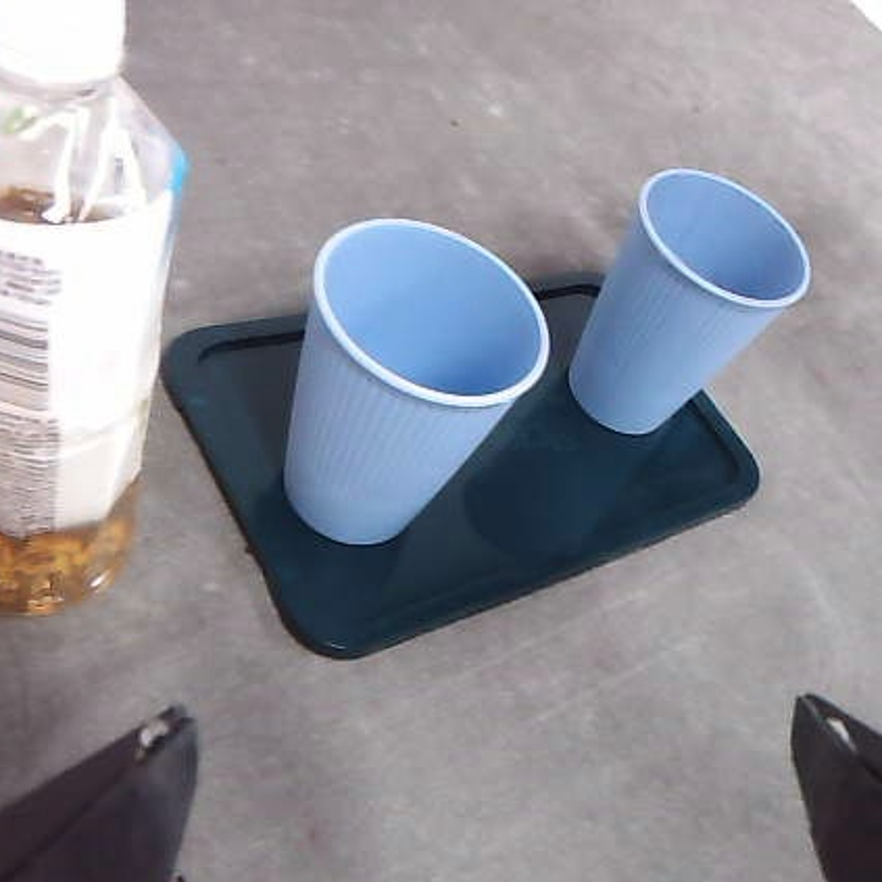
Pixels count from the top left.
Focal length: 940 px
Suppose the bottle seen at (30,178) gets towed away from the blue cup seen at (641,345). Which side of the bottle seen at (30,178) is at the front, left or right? left
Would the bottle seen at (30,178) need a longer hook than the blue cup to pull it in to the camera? no
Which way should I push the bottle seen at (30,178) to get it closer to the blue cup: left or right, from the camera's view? right
